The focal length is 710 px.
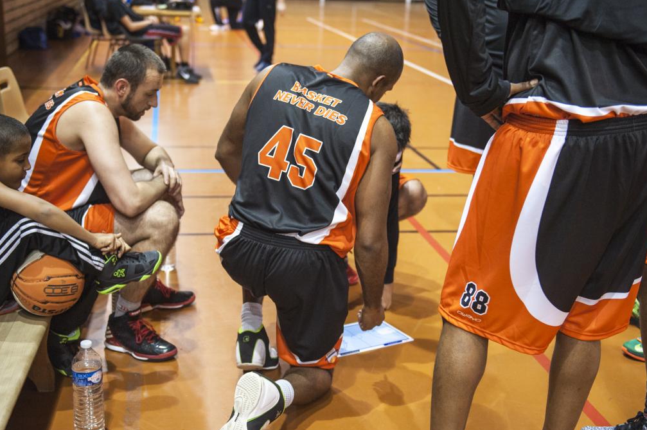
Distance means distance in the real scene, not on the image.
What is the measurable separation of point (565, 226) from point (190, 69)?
759 cm

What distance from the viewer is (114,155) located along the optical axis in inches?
109

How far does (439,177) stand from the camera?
5489 mm

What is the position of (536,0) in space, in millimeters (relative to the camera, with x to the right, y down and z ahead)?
(529, -532, 1782)

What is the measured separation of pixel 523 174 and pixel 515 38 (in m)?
0.37

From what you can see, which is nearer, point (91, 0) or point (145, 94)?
point (145, 94)

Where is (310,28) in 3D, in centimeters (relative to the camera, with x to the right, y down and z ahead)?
(-28, -384, 1458)

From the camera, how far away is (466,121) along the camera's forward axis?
344 cm

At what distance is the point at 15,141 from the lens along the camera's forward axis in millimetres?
2398

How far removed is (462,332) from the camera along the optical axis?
1.99 meters

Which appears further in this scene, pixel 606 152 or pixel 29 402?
pixel 29 402

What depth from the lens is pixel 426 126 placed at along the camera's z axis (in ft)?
23.2

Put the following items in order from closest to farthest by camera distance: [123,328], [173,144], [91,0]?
1. [123,328]
2. [173,144]
3. [91,0]

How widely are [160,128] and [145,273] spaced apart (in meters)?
3.96

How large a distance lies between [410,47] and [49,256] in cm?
1107

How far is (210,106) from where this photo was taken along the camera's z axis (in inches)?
294

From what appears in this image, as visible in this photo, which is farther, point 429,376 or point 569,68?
point 429,376

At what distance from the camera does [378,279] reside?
2.53 m

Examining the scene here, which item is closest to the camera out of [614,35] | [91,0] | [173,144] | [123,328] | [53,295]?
[614,35]

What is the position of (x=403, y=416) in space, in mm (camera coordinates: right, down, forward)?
(298, 757, 2660)

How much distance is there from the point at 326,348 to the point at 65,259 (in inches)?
39.2

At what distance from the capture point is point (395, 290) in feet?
12.1

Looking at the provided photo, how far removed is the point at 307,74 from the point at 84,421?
146 cm
